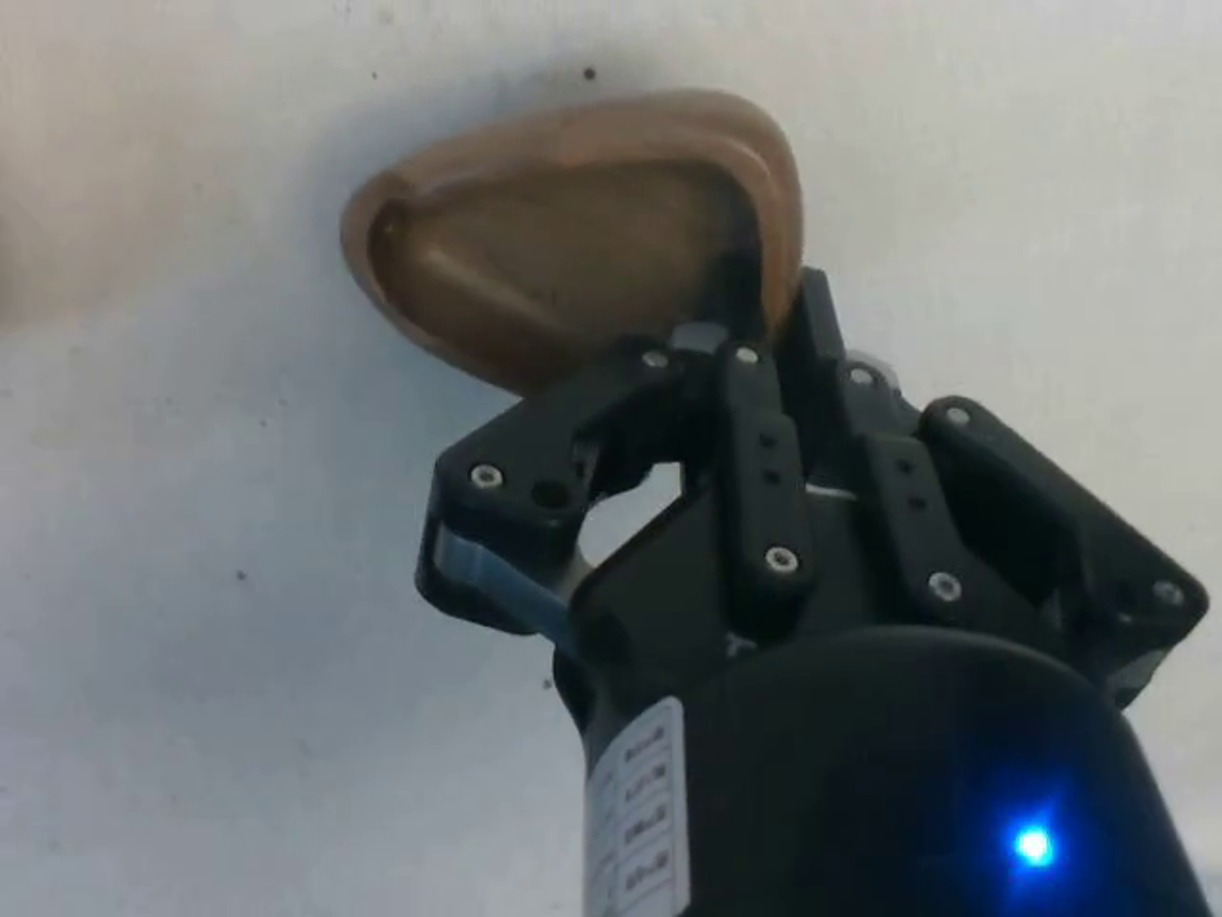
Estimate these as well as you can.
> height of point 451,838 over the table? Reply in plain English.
Measured up from the table, point 451,838 is at 0 mm.
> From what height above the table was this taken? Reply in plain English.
The lens's height over the table is 266 mm.
